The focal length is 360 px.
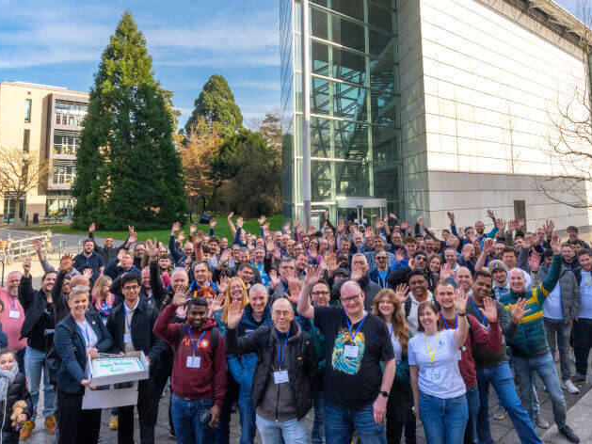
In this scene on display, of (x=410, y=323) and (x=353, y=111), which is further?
(x=353, y=111)

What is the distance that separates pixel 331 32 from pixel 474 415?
827 inches

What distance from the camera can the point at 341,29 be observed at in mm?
21034

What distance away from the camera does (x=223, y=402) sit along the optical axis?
3.38m

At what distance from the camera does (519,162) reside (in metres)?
23.9

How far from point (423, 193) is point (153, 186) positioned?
22.2 m

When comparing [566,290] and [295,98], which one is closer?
[566,290]

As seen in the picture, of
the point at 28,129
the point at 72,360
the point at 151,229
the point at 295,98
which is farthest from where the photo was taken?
the point at 28,129

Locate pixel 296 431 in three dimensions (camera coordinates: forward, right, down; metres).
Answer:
(3.05, 0.00, 1.75)

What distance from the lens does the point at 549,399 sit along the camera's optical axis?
5.26m

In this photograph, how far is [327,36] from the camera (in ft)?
66.7

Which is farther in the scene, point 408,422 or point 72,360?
point 408,422

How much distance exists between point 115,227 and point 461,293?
3039 cm

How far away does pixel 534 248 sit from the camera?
7929 mm

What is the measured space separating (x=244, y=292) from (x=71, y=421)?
2.06m

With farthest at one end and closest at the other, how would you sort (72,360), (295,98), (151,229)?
(151,229)
(295,98)
(72,360)

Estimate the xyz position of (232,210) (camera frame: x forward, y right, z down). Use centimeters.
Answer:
(3479, -610, -113)

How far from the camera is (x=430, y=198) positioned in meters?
19.2

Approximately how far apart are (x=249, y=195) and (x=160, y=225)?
8.37 meters

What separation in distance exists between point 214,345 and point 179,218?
98.9 ft

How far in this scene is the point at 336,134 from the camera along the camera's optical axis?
20.3 metres

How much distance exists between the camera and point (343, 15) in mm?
21007

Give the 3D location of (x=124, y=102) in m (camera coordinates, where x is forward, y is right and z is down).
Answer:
(31.43, -15.12, -10.57)
